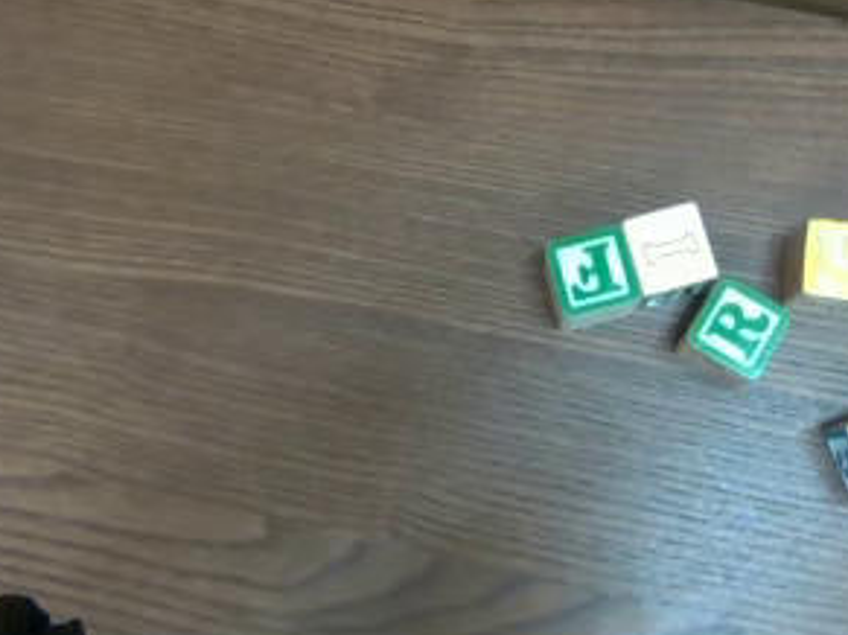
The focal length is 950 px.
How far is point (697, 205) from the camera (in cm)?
39.3
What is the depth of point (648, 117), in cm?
40.0
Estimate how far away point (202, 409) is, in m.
0.38
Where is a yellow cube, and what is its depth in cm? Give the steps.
Location: (837, 254)
Opposite edges: (836, 300), (839, 221)
Span in the image = sqrt((839 - 836)^2 + (300 - 221)^2) = 79 px
Real span: about 3.0 cm
Distance = focal length * real span / span in the image = 950 * 3.0 / 79 = 36.1 cm
